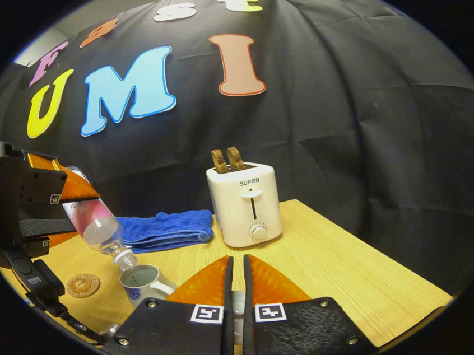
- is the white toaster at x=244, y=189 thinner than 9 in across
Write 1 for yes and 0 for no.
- 1
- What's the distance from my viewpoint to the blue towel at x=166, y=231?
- 38.0 cm.
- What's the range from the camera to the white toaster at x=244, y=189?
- 30.5 cm.
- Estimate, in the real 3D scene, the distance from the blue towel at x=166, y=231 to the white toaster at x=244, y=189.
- 22.4 cm.
